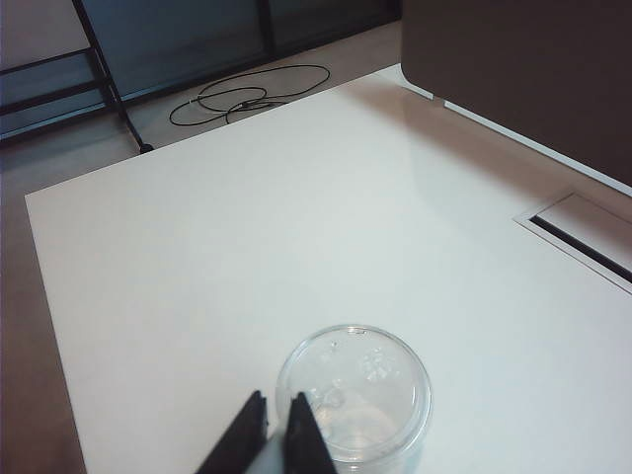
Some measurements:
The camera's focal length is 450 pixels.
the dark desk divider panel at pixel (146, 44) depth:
102.5 inches
